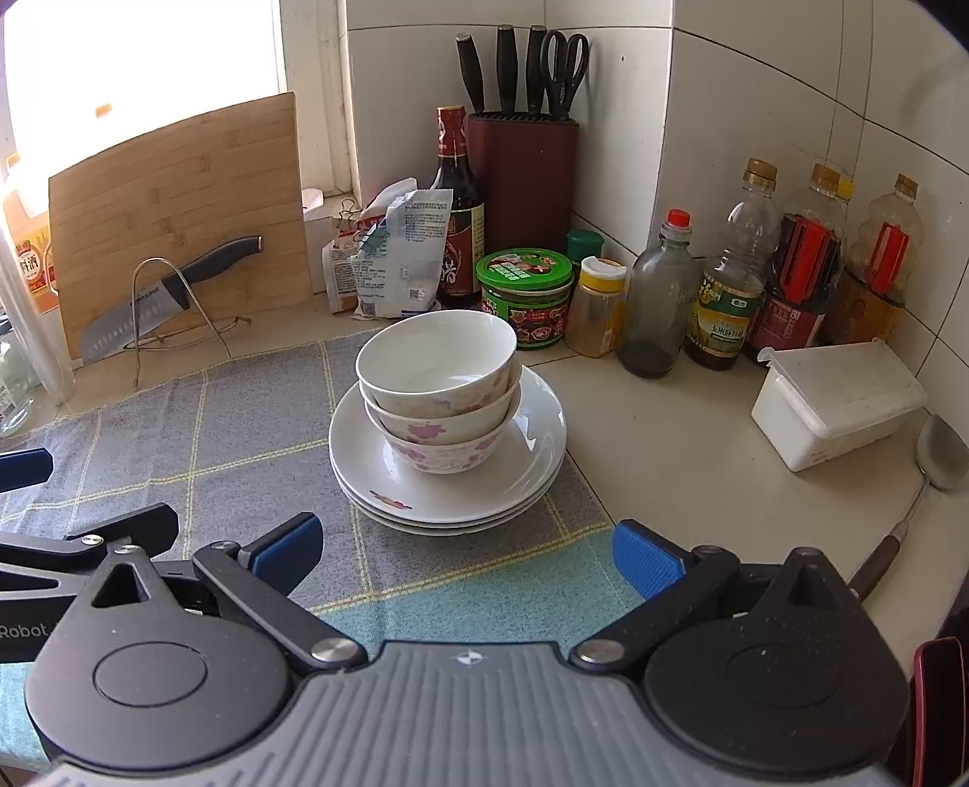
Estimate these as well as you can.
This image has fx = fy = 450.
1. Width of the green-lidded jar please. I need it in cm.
9.9 cm
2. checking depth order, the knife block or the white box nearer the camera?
The white box
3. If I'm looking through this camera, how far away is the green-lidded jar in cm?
44.1 cm
